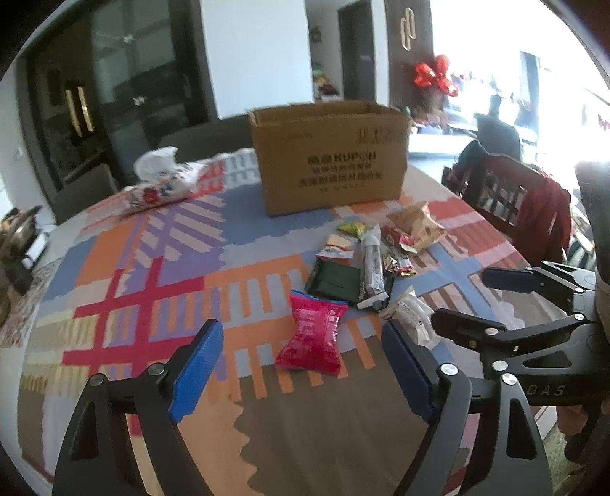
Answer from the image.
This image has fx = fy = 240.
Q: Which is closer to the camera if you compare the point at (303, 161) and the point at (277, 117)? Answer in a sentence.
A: Measured from the camera, the closer of the point at (303, 161) and the point at (277, 117) is the point at (303, 161).
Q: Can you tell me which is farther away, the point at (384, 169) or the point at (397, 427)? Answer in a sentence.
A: Out of the point at (384, 169) and the point at (397, 427), the one further from the camera is the point at (384, 169).
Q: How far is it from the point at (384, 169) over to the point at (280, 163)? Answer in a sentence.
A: The real-world distance between the point at (384, 169) and the point at (280, 163) is approximately 161 mm.
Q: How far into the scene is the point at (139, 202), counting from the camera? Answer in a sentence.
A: The scene depth at the point at (139, 202) is 424 mm.
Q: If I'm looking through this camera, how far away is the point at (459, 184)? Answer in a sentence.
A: The scene depth at the point at (459, 184) is 517 mm.
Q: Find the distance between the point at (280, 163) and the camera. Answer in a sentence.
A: The distance between the lens and the point at (280, 163) is 300 mm.
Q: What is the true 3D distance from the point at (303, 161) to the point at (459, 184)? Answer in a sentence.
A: Taking depth into account, the point at (303, 161) and the point at (459, 184) are 488 mm apart.
